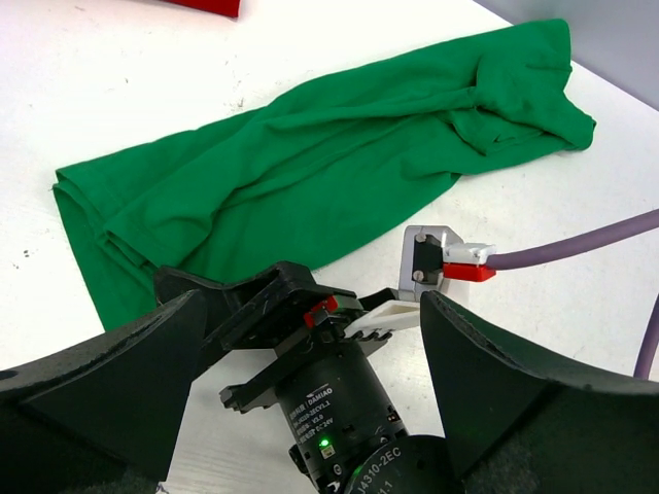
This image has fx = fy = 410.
<question>Give me the range from the camera to point (556, 287).</question>
<answer>0.453m</answer>
<question>Can you tell me which is farther away, point (224, 117) or point (568, 170)?</question>
<answer>Point (568, 170)</answer>
<question>Give me the depth of point (199, 265).</question>
<answer>0.324m</answer>
